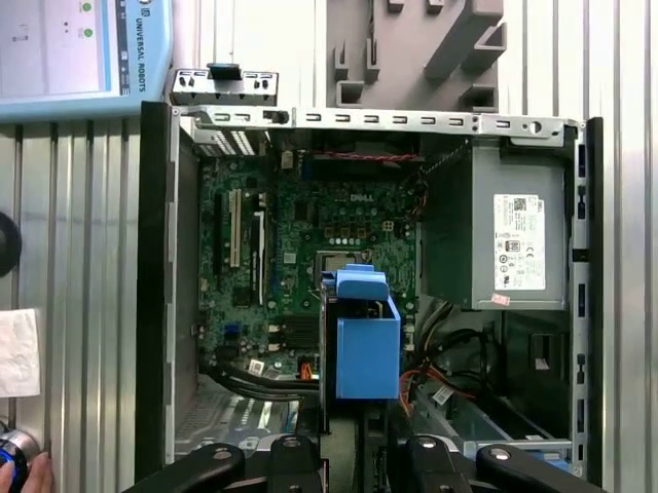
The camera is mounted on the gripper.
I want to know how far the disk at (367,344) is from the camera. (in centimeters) 12.3 centimeters
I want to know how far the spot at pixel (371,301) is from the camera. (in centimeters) 13.3 centimeters
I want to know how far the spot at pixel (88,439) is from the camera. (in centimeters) 45.8 centimeters
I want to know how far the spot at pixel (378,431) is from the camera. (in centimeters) 13.1 centimeters
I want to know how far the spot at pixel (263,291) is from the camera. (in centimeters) 38.6 centimeters
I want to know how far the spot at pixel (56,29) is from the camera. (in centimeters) 44.0 centimeters
